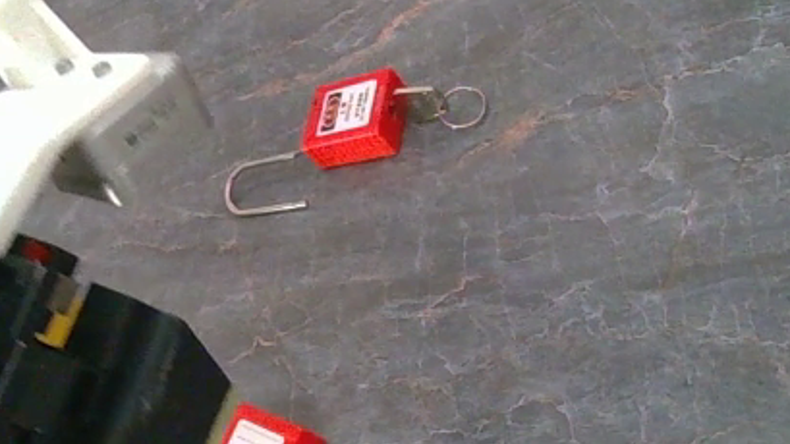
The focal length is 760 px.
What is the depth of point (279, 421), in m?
0.310
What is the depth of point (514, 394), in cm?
28.1
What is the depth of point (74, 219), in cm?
49.3
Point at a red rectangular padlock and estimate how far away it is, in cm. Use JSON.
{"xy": [356, 120], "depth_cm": 35.6}
